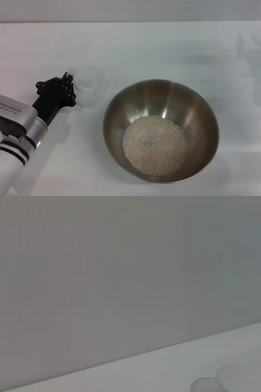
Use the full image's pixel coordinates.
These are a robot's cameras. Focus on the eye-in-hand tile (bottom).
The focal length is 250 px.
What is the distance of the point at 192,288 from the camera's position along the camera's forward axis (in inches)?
19.50

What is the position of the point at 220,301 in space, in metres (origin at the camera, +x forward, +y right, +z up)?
(0.525, 0.195, -0.014)

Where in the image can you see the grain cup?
(241, 378)

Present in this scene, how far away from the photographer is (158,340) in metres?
0.506

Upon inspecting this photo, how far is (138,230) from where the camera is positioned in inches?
16.87

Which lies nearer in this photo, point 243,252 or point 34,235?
point 34,235

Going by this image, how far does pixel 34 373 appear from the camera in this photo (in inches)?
17.44

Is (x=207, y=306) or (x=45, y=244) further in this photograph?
(x=207, y=306)

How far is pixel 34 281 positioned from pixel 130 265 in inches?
6.42

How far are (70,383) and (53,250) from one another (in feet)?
0.758

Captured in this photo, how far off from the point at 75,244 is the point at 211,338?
1.124 ft

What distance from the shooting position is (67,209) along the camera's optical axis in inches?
15.06

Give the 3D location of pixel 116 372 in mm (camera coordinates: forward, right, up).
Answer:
(457, -20, -142)

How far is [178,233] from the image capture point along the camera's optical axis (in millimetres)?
453

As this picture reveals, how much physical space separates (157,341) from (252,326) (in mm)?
234

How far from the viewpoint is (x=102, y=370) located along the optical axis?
46.6 cm

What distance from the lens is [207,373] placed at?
436 mm
